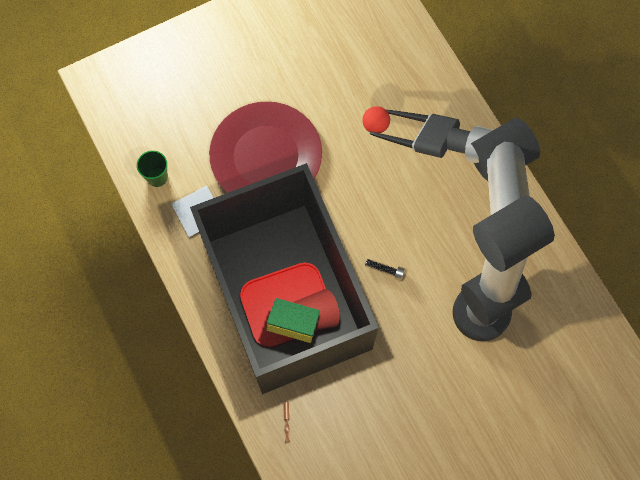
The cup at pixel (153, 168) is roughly 8 cm across.
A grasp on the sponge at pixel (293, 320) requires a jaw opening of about 10 cm.
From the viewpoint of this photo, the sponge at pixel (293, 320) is 194 cm away.
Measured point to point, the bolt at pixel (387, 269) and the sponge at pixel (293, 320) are 29 cm apart.
